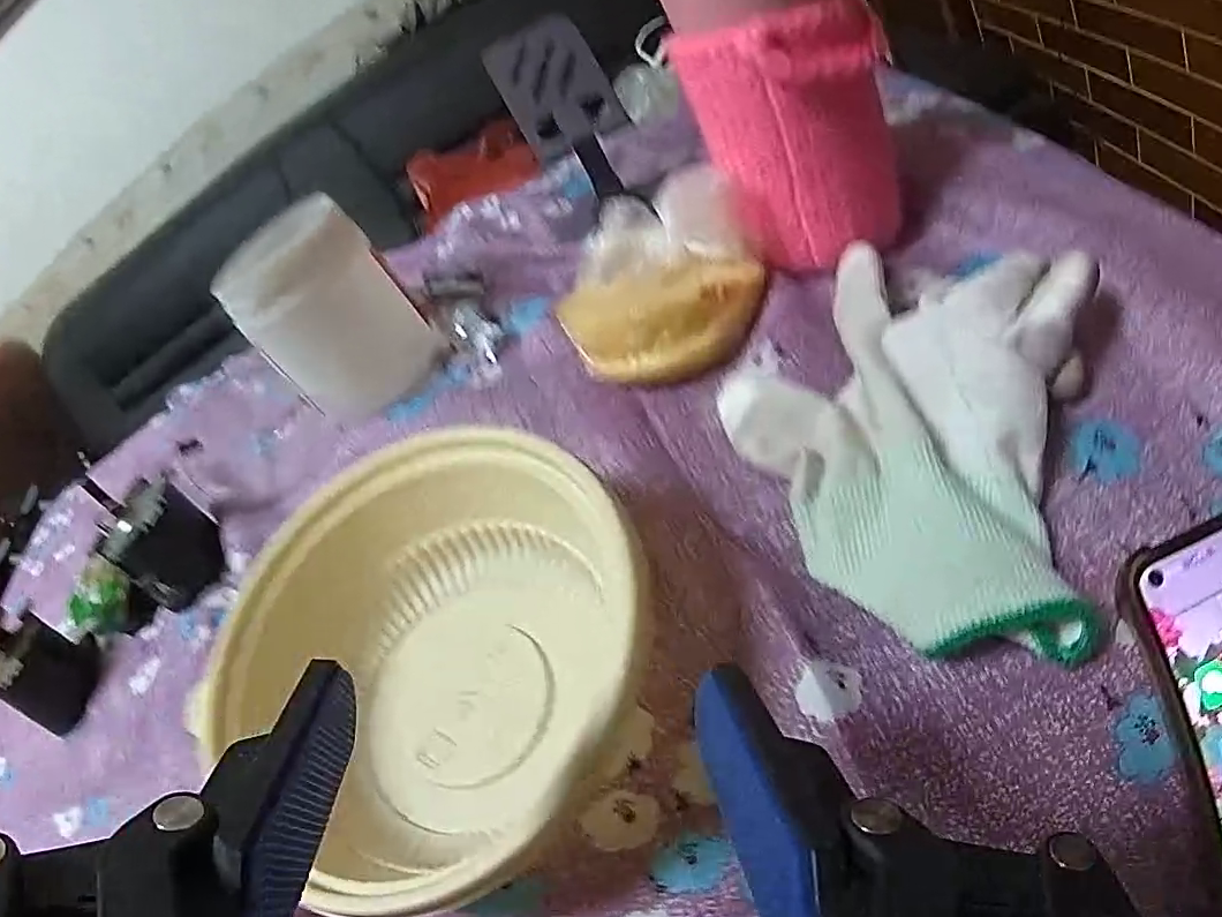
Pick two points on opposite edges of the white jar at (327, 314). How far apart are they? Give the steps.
Actual size ≈ 7.6 cm
Edges: (269, 360), (386, 270)
Apparent size = sqrt((386 - 269)^2 + (360 - 270)^2) = 148 px
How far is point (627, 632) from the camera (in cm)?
15.1
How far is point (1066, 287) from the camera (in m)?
0.151
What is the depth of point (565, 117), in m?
0.357
